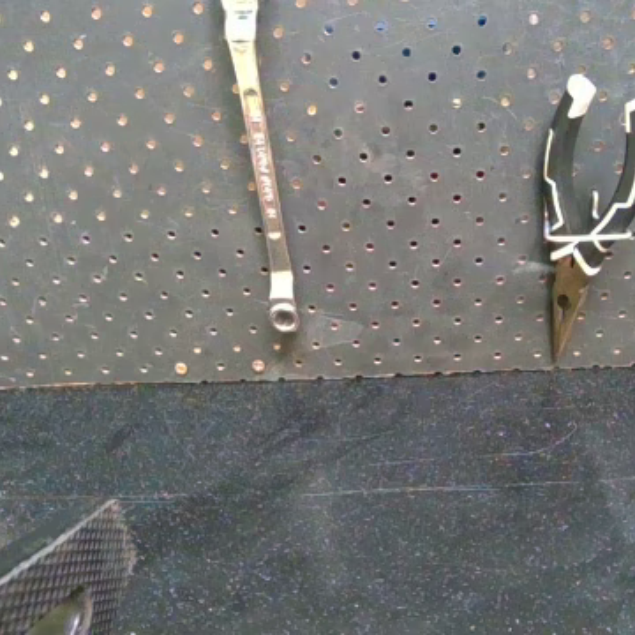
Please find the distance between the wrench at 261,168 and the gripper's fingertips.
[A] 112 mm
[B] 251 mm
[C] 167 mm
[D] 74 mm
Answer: [B] 251 mm
